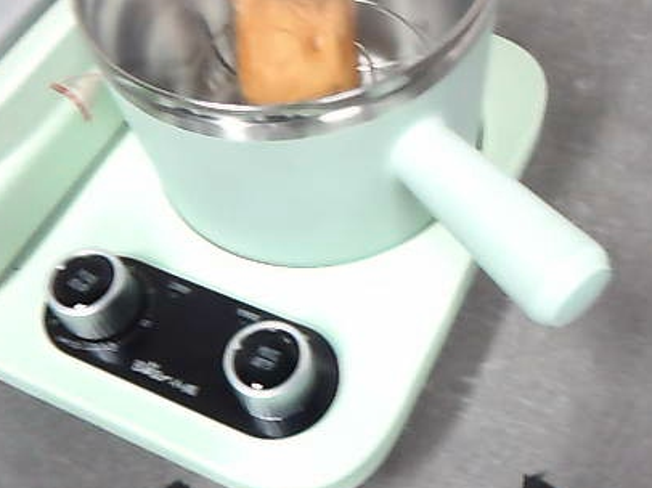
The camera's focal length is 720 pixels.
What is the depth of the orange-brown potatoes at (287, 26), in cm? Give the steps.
Physical size ≈ 4.5 cm
Edge pixels: (236, 31), (354, 20)
Size in pixels = √((354 - 236)² + (31 - 20)²) = 119 px
Distance = focal length × physical size / size in pixels = 720 × 4.5 / 119 = 27.2 cm
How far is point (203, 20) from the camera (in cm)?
31.6
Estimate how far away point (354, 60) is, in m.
0.278
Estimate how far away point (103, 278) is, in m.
0.295
